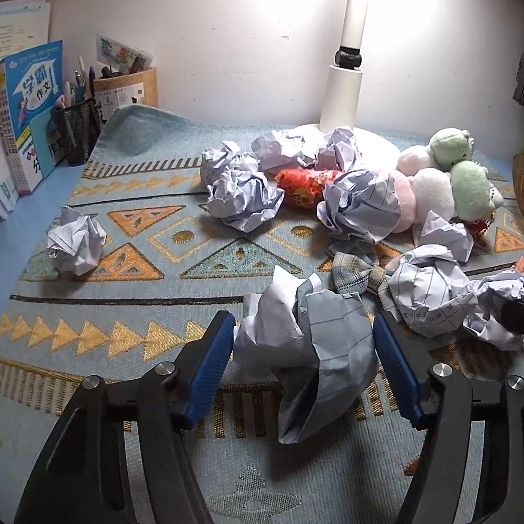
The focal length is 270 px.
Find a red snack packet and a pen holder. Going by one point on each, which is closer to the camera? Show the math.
Red snack packet: pixel (304, 186), depth ≈ 21.7 cm
Pen holder: pixel (83, 127), depth ≈ 26.9 cm
Comparison: 21.7 < 26.9
Answer: red snack packet
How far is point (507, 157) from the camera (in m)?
0.501
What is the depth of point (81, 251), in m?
0.144
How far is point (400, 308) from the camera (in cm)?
15.7
